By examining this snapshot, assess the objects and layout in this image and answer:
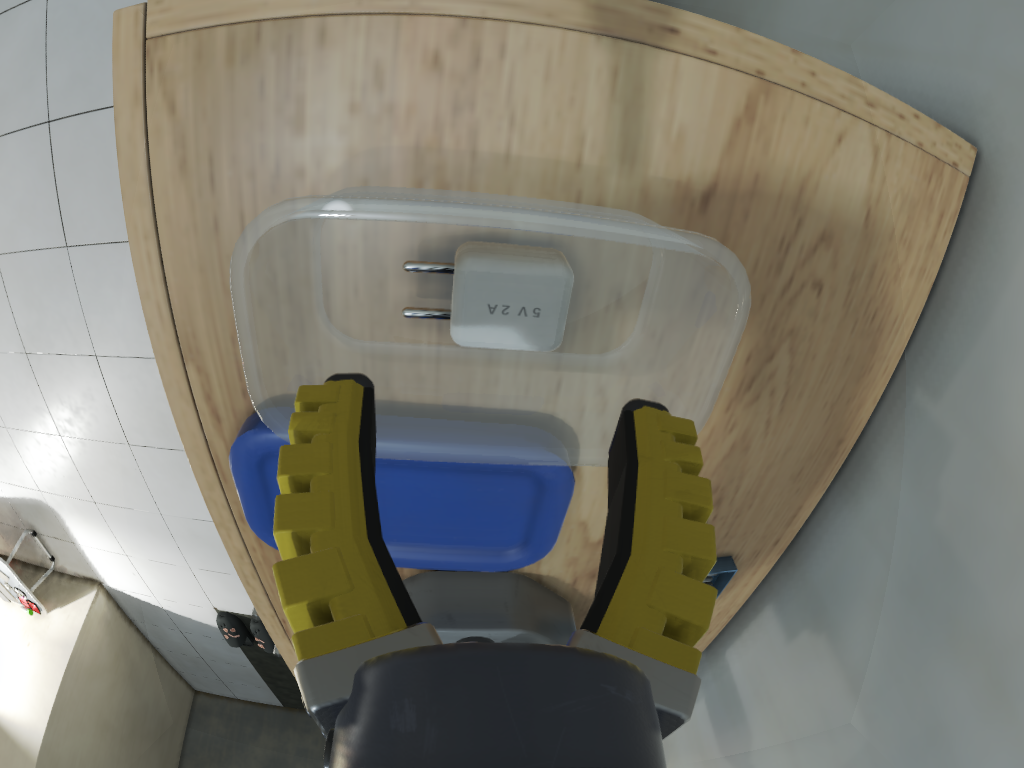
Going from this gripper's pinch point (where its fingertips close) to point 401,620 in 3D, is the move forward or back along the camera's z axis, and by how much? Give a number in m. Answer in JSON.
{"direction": "back", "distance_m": 0.050}

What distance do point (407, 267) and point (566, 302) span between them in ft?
0.194

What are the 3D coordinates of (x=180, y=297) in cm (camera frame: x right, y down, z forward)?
(-14.9, -3.9, 18.9)

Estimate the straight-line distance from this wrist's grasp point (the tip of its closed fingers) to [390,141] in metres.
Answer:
0.121

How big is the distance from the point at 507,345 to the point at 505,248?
0.036 meters

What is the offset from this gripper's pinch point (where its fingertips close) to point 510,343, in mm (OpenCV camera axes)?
(3, -32, 65)

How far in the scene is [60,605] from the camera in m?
1.390

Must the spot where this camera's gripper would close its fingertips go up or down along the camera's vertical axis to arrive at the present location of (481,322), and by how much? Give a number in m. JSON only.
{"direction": "up", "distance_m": 0.039}

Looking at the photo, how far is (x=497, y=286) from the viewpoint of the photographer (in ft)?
0.566

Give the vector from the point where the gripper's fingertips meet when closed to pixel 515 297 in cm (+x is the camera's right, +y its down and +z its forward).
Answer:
(0.5, -4.7, 5.4)

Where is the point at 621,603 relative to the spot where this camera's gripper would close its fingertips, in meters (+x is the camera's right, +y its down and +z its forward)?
(0.022, 0.020, -0.044)

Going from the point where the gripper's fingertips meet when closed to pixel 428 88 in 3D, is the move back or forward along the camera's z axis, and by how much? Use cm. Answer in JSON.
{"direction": "forward", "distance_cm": 3.4}

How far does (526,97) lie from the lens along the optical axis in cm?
16.0

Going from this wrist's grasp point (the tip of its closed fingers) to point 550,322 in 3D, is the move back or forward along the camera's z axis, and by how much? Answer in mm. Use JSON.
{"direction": "forward", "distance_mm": 61}

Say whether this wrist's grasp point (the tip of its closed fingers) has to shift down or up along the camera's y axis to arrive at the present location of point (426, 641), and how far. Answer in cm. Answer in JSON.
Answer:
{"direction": "down", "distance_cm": 2.1}

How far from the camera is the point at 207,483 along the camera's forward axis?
0.256 m

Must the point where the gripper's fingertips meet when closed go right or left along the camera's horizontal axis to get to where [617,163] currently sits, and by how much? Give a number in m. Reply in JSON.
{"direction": "right", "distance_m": 0.044}

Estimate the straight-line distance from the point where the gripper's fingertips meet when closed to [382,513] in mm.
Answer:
144

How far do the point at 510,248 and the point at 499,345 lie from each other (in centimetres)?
3.6

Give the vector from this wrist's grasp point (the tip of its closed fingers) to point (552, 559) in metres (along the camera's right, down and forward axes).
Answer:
(0.030, 0.098, 0.192)
